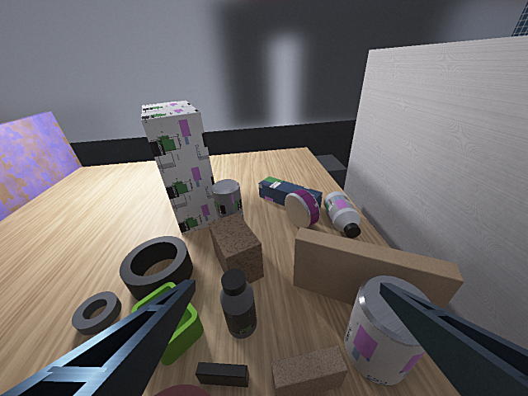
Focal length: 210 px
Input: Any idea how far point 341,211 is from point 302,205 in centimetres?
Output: 8.4 cm
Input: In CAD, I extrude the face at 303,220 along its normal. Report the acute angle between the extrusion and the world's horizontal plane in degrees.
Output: 0 deg
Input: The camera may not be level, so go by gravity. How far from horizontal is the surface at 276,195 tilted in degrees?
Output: 90 deg
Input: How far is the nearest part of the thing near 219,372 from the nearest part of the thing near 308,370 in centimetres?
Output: 2.9 cm
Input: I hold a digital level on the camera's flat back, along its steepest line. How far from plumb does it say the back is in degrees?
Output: 33 deg
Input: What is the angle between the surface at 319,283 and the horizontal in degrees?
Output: 90 deg
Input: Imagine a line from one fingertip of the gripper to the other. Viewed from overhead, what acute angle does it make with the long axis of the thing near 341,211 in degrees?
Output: 87 deg
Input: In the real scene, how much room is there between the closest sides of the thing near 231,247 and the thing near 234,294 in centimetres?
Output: 3.2 cm
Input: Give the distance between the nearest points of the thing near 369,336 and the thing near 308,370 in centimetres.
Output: 2.2 cm
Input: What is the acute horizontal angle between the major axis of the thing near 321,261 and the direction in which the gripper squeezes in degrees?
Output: 23 deg
